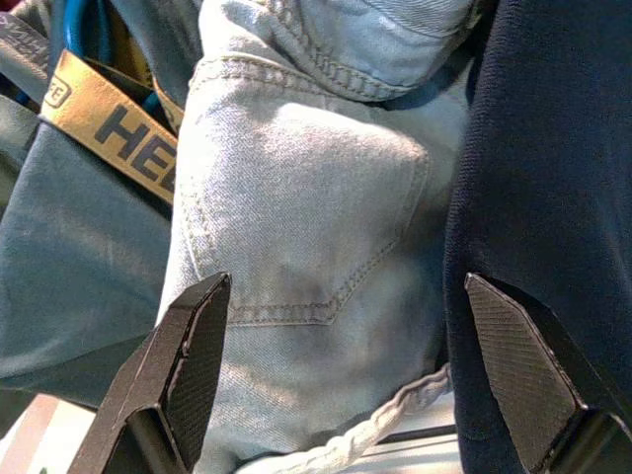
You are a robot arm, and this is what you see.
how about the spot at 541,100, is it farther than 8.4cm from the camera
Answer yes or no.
yes
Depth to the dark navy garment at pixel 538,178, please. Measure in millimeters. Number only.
113
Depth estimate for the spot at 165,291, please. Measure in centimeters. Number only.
13
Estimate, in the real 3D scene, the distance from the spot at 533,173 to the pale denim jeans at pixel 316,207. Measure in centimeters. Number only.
6
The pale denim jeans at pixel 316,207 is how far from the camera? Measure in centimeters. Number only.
13
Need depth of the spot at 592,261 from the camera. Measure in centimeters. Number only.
12
